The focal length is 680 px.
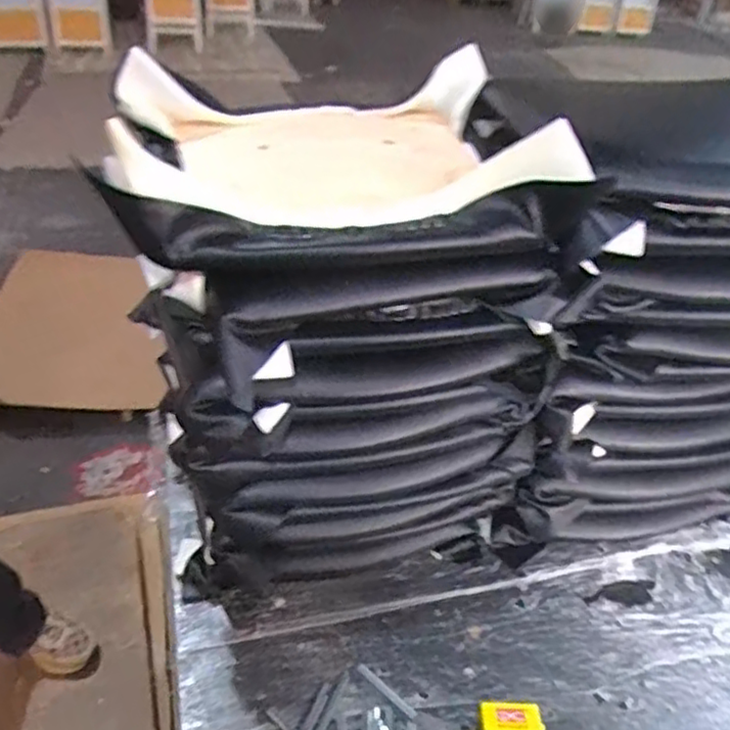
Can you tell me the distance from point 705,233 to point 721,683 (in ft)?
2.175

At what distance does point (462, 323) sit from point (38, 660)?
126.2cm

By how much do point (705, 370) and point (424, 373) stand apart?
1.413 feet

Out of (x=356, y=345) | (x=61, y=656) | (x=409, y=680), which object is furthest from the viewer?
(x=61, y=656)

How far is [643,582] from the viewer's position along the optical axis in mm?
1124

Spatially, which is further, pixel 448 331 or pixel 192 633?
pixel 192 633

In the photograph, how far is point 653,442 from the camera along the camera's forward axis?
1.084m

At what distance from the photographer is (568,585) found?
43.69 inches

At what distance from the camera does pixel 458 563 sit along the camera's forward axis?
3.696 feet

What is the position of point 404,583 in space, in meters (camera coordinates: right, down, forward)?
(0.063, 0.352, 1.097)

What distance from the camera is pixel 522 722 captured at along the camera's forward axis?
87.0 centimetres

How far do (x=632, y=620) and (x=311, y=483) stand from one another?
0.565 metres

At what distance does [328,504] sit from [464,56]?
688 millimetres

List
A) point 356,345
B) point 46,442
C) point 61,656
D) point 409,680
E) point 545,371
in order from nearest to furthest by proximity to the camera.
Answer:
point 356,345, point 545,371, point 409,680, point 61,656, point 46,442

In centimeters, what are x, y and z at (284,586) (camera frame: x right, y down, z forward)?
(-12.6, 34.7, 106.5)

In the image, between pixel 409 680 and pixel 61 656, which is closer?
pixel 409 680

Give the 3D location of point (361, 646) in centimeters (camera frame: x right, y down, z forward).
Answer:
(-0.5, 42.1, 101.5)

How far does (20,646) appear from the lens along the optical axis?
149.3cm

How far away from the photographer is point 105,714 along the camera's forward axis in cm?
143.0

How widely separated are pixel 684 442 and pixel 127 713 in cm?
124.0

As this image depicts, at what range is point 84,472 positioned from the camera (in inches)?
89.44

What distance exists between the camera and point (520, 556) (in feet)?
3.804

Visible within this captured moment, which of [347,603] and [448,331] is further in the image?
[347,603]
